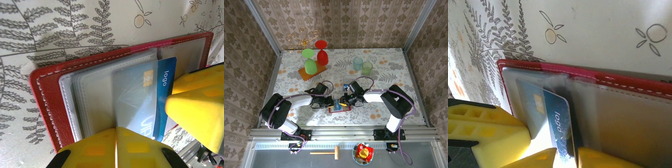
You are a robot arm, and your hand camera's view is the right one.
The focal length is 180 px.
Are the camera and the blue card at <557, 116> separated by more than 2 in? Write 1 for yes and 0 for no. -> 1
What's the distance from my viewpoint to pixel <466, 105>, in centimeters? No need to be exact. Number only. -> 14
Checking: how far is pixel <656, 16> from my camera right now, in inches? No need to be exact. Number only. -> 2
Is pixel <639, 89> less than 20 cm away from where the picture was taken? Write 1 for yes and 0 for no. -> 1
